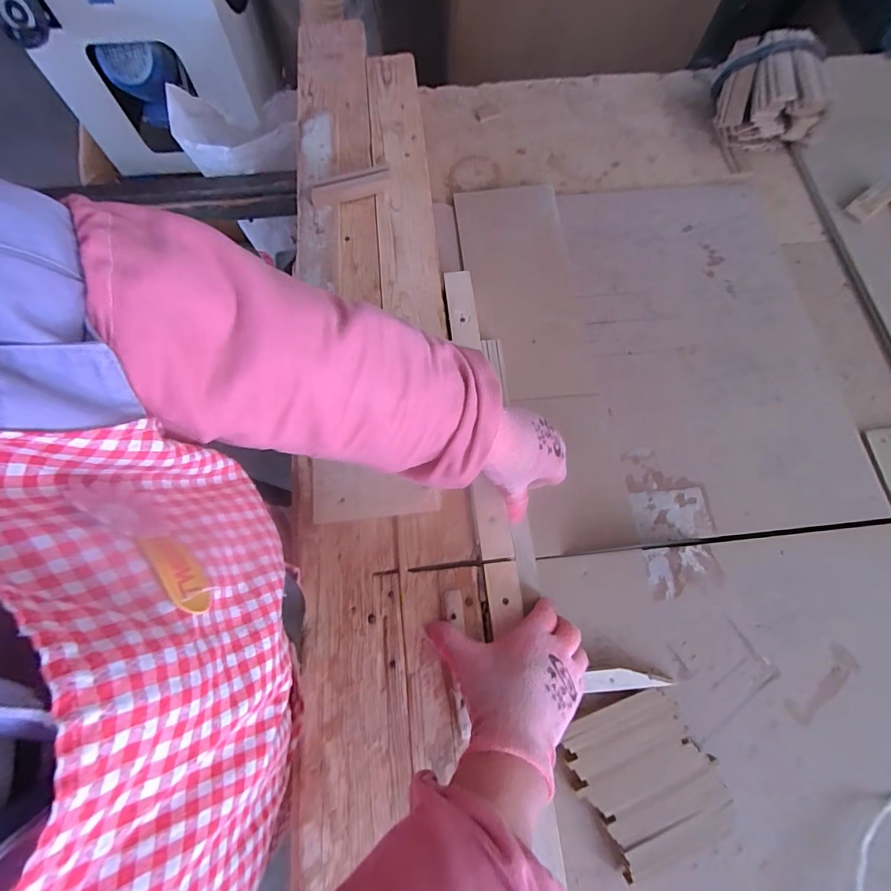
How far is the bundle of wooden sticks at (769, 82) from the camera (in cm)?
63.2
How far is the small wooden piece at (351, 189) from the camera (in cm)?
56.8
